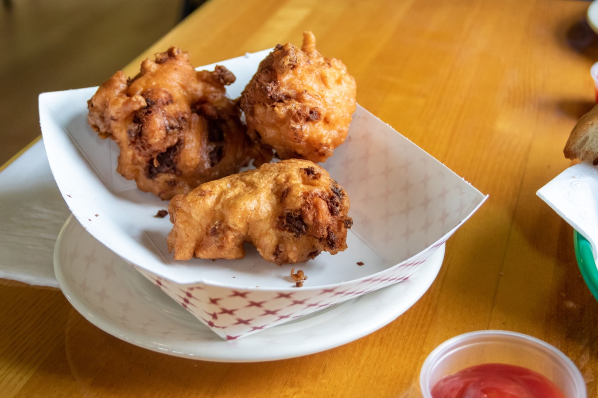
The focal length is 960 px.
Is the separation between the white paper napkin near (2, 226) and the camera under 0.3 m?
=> no
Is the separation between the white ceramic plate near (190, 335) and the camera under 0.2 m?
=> no
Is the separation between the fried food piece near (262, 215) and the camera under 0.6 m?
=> yes
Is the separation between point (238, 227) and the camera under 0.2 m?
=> no
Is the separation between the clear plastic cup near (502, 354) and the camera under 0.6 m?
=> yes
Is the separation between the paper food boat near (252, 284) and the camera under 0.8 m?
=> yes
